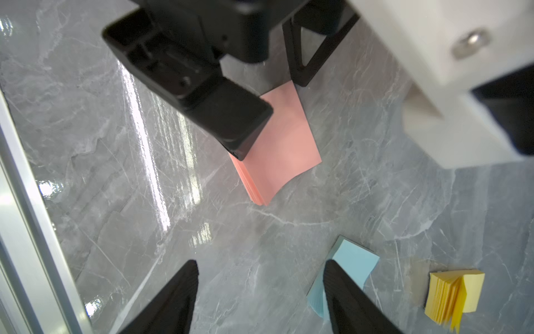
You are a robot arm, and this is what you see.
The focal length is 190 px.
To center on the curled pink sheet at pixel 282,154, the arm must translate right.
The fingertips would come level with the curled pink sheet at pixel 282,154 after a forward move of 10 cm.
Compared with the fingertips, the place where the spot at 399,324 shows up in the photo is lower.
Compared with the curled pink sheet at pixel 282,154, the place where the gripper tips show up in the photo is lower.
